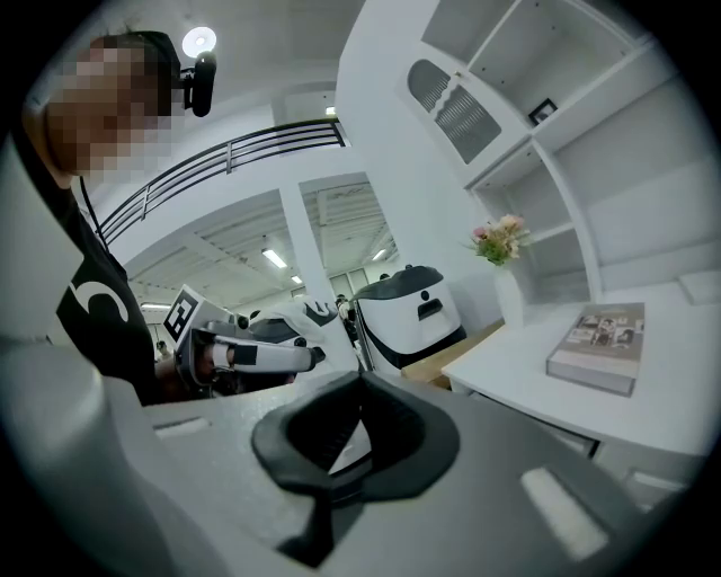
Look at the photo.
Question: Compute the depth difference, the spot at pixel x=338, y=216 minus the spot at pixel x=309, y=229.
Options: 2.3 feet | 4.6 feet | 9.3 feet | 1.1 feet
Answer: 4.6 feet

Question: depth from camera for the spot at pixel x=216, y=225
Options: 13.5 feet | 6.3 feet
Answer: 6.3 feet

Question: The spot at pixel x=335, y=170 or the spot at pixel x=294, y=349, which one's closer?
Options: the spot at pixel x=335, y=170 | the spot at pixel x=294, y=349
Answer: the spot at pixel x=294, y=349

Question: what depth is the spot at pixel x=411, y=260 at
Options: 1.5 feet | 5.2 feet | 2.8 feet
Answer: 5.2 feet

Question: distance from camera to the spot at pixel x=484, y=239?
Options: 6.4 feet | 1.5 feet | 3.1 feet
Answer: 1.5 feet

